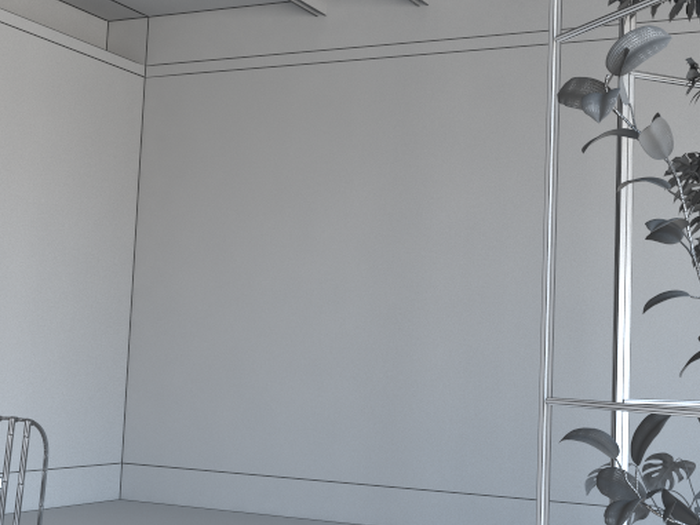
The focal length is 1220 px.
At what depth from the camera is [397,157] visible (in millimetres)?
9847

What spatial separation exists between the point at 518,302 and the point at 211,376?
280cm

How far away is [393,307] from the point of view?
974 cm

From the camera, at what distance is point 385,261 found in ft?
32.2

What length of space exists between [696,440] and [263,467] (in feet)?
11.6

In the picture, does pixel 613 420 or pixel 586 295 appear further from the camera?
pixel 586 295

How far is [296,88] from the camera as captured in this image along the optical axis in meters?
10.3

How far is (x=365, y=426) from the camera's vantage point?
9.75 meters

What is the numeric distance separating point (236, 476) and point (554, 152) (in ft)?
23.1

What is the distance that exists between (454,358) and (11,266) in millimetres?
3508

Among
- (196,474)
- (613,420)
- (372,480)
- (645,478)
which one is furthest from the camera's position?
(196,474)

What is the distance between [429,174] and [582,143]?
4.11 ft

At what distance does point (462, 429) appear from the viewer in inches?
369

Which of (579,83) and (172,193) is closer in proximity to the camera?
(579,83)

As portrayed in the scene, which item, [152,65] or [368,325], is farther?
[152,65]

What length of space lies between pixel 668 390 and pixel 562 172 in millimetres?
1796

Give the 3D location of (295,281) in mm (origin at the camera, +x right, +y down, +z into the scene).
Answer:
(-452, 160, 10161)

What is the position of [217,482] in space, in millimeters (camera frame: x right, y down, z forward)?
(-1117, 1853, 10314)

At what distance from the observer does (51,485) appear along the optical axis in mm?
9944

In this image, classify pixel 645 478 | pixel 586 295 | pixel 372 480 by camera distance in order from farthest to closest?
pixel 372 480
pixel 586 295
pixel 645 478

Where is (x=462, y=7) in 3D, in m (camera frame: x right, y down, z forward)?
(0.90, -2.03, 9.71)

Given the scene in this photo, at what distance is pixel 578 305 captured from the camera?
9.06 meters

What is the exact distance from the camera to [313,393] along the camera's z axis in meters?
9.99
